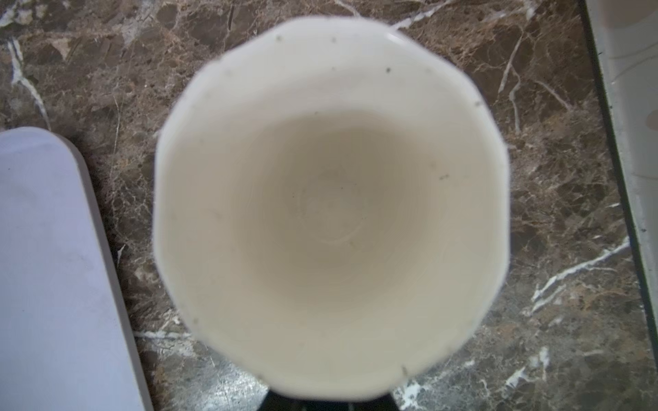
**Question:** Tell me how far into the scene pixel column 165, row 47 sits, measured from the camera.
(A) 17.9 cm
(B) 10.7 cm
**Answer:** (A)

**Question:** What distance separates pixel column 218, row 391 from the camera?
(A) 19.1 cm
(B) 28.1 cm
(C) 13.1 cm
(D) 41.2 cm
**Answer:** (A)

**Question:** Would you say pixel column 237, row 23 sits under 40 cm away from the camera?
(A) No
(B) Yes
**Answer:** (B)

**Question:** does pixel column 99, row 200 sit further than 30 cm away from the lens
(A) Yes
(B) No
**Answer:** (B)

**Question:** Work out how far pixel column 284, row 14 is from the camera's viewpoint.
(A) 17.8 cm
(B) 37.0 cm
(C) 12.4 cm
(D) 25.7 cm
**Answer:** (A)

